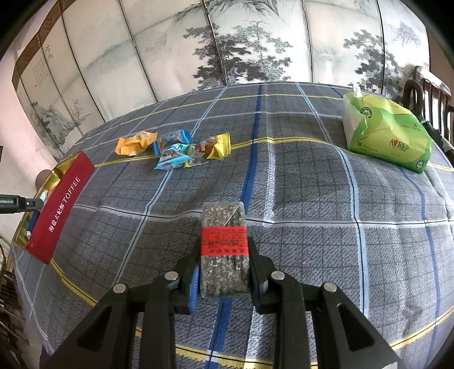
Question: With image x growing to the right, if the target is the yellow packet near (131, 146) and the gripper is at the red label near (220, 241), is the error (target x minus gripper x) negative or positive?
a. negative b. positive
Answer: a

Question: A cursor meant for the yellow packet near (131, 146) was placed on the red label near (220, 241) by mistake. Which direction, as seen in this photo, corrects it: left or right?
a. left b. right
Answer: a

